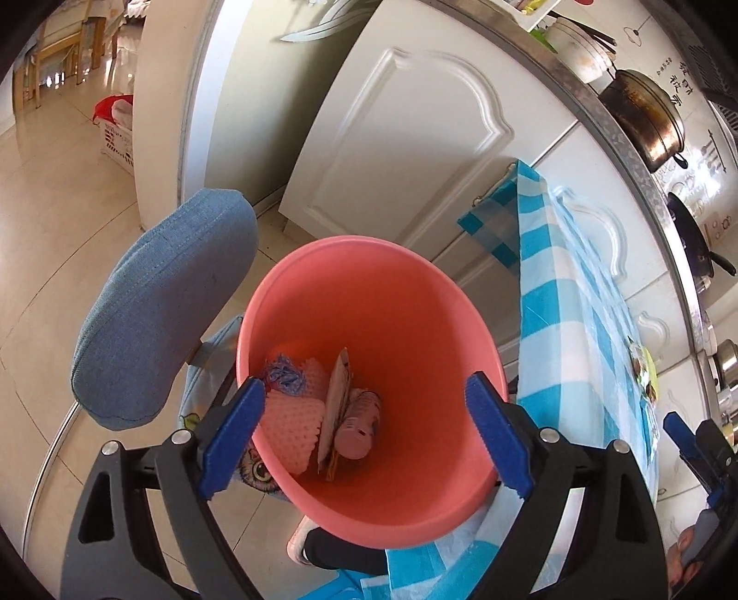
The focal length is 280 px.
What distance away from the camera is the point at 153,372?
0.577ft

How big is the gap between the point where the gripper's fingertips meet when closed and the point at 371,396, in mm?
229

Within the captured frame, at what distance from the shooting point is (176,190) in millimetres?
391

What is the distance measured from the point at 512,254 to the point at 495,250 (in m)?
0.04

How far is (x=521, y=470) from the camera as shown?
61 mm

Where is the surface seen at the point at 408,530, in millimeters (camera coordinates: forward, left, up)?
(118, -24, -127)

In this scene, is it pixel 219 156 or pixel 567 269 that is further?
pixel 219 156

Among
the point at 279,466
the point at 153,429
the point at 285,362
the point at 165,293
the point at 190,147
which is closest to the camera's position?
the point at 279,466

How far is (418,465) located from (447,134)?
1.677 feet

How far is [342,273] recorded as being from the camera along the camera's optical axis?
0.23 meters

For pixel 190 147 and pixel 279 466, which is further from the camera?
pixel 190 147

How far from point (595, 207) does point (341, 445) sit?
0.59 metres

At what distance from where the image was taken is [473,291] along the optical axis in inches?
25.91

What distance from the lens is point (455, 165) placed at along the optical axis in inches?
18.53

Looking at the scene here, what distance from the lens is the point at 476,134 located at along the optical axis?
0.41m

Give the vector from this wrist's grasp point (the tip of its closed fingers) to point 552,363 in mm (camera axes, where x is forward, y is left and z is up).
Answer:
(38, -136, -10)

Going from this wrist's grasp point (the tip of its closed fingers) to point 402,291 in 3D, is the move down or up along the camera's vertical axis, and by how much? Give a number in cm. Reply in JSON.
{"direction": "up", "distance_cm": 4.4}

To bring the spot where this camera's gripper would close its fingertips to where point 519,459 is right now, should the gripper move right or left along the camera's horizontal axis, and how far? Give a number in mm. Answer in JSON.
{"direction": "right", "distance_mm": 45}

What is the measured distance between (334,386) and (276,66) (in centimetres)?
55.1

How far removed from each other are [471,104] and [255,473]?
25.23 inches

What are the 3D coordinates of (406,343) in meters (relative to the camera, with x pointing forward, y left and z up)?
(0.296, -0.044, -0.044)

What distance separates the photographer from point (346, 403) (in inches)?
13.15

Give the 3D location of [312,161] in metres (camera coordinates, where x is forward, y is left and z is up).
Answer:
(0.582, 0.119, 0.320)

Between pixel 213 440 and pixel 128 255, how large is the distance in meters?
0.17

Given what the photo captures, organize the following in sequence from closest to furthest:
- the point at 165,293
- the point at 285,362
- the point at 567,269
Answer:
1. the point at 165,293
2. the point at 567,269
3. the point at 285,362

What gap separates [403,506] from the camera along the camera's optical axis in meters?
0.17

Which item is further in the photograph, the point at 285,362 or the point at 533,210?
the point at 533,210
